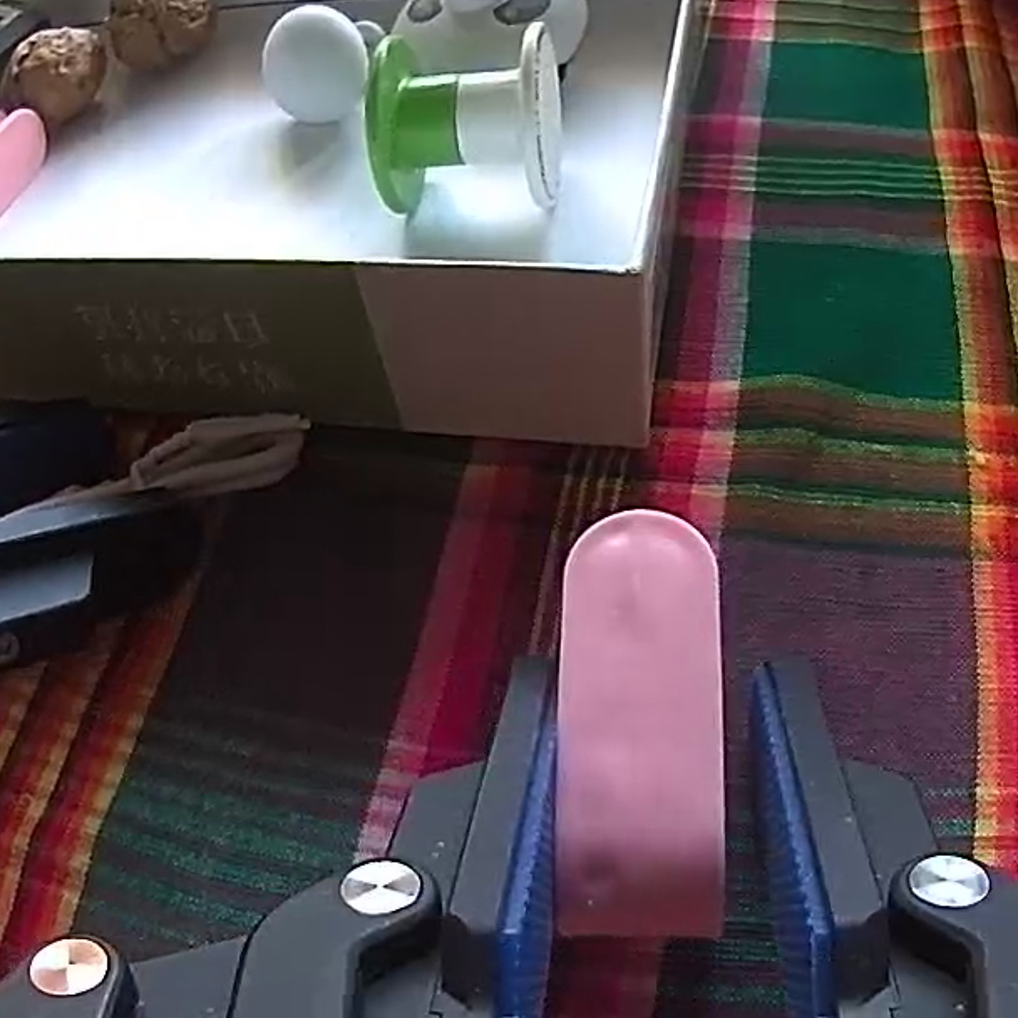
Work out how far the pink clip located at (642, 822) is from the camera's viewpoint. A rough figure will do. ~4 inches
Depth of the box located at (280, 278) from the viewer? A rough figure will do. ~5 inches
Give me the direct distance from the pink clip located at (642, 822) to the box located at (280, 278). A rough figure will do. ~3 inches
